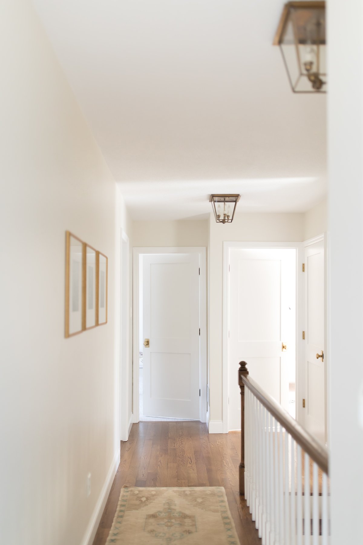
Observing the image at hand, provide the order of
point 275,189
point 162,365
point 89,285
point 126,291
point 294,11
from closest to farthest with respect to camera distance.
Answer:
point 294,11 < point 89,285 < point 275,189 < point 126,291 < point 162,365

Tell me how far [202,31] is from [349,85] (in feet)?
3.16

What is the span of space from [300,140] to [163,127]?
880mm

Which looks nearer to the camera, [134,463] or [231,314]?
[134,463]

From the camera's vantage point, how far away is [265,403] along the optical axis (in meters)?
2.54

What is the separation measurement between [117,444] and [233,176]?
99.7 inches

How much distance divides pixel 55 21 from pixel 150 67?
0.45 m

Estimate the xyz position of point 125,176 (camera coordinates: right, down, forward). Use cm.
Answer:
(-45, -77, 360)

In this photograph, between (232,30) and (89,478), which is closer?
(232,30)

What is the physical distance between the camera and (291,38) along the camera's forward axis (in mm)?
1536

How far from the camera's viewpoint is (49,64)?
175 centimetres

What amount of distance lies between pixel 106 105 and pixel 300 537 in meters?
2.20

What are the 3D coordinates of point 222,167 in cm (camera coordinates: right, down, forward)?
(31, -79, 338)

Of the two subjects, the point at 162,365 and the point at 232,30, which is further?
the point at 162,365

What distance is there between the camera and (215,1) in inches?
59.5

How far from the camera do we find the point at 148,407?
578 centimetres

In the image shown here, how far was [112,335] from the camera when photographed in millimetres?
3709

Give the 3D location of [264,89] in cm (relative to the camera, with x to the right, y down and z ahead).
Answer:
(40, -87, 214)

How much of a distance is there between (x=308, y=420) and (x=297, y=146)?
10.4ft

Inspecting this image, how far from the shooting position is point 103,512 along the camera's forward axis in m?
3.14

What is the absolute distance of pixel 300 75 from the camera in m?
1.42

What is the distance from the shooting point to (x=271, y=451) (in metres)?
2.41

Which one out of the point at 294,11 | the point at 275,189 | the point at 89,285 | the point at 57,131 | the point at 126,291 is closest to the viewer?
the point at 294,11
